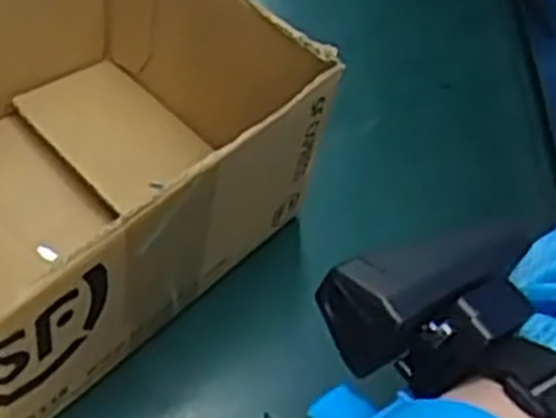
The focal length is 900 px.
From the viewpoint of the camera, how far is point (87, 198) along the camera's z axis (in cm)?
43.0

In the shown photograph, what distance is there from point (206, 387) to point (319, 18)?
262mm

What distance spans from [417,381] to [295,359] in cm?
13.0

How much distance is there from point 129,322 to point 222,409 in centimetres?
5.5

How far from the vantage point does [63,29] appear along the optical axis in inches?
18.20

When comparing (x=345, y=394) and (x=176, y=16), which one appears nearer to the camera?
(x=345, y=394)

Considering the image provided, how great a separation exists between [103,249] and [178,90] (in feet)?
0.553

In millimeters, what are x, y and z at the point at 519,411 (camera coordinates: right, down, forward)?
(68, 57, 264)

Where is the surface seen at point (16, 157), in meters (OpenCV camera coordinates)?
(-0.131, -0.026, 0.438)

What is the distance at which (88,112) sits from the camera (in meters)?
0.458

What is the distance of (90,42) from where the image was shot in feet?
1.585

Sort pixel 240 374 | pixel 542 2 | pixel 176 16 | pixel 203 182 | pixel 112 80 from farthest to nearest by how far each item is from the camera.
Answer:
pixel 542 2 → pixel 112 80 → pixel 176 16 → pixel 240 374 → pixel 203 182

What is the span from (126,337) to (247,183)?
0.080 meters

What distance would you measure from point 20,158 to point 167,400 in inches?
5.70

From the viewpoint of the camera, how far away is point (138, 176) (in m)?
0.434

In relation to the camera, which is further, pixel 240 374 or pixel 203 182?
pixel 240 374

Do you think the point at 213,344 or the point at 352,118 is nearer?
the point at 213,344

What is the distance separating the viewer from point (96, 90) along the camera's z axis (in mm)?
474

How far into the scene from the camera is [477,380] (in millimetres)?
276

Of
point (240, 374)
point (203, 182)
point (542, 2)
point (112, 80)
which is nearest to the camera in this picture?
point (203, 182)

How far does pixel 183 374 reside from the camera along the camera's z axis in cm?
38.8

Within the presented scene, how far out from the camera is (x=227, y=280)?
421 millimetres

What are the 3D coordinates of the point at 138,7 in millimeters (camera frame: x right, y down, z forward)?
(-72, -103, 453)
